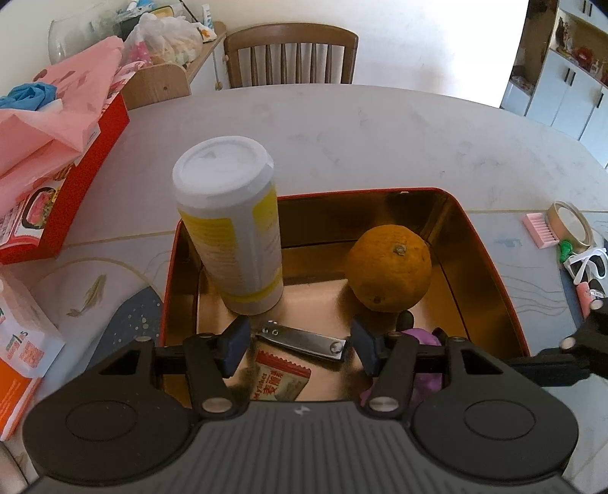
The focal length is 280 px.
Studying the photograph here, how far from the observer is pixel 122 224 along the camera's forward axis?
24.0 cm

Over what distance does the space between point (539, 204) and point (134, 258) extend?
0.46 metres

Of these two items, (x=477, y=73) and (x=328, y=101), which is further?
(x=477, y=73)

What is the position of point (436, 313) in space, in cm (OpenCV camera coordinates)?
(9.6, 4.3, 18.4)

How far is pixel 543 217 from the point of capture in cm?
25.1

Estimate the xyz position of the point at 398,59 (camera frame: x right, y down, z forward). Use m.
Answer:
(0.388, -0.775, 0.897)

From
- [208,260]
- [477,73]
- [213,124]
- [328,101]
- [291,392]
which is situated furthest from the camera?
[477,73]

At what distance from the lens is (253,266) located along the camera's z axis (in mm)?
136

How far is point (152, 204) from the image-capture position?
0.835 feet

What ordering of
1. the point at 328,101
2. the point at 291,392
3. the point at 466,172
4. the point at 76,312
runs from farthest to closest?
the point at 328,101, the point at 466,172, the point at 76,312, the point at 291,392

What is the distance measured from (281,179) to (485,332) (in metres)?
0.22

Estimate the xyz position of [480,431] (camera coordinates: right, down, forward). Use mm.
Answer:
(37, 37, 41)

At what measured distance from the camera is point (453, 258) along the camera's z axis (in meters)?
0.18

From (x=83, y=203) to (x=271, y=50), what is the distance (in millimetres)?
851

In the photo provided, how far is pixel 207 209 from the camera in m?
0.10

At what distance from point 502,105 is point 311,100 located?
292.3 centimetres

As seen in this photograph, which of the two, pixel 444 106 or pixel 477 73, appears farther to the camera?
pixel 477 73

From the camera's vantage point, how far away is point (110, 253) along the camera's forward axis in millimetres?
220

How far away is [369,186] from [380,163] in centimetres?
4.3

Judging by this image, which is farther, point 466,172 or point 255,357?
point 466,172

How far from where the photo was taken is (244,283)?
145 mm

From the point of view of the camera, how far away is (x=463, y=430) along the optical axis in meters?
0.04

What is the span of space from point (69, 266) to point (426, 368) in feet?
0.98
